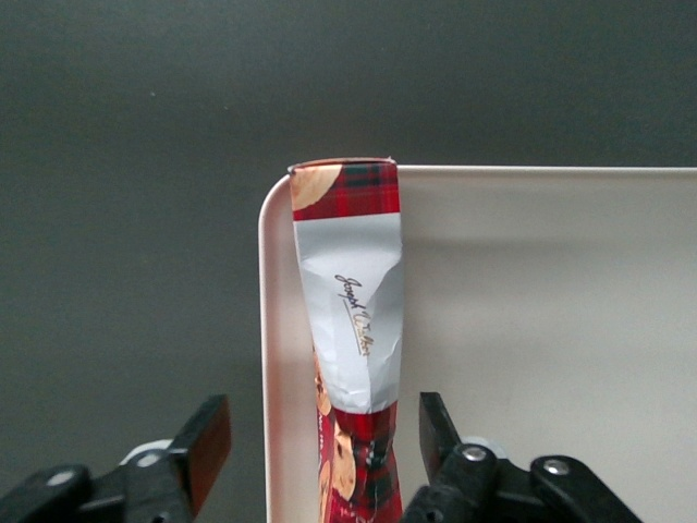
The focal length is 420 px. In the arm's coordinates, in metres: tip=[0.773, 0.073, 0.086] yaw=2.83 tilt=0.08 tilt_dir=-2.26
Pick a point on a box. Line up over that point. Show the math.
Box: at (349, 295)
Spot straight below the gripper: (320, 397)
Gap right in the picture ~ 0.012 m
Gap up in the picture ~ 0.042 m
Picture right, in the arm's axes = (cos(yaw), sin(yaw)) = (cos(2.83), sin(2.83)) = (-0.952, 0.307)
Picture up, in the arm's axes = (-sin(yaw), cos(yaw)) = (-0.307, -0.952)
Move = gap right * picture right + gap up * picture up = 0.012 * (-0.952, 0.307) + 0.042 * (-0.307, -0.952) = (-0.024, -0.036) m
New position = tip + move = (0.773, 0.073) + (-0.024, -0.036) = (0.749, 0.037) m
Length of the move = sqrt((-0.024)**2 + (-0.036)**2) = 0.043 m
Lined up already (within 0.02 m)? 0.043 >= 0.02, so no
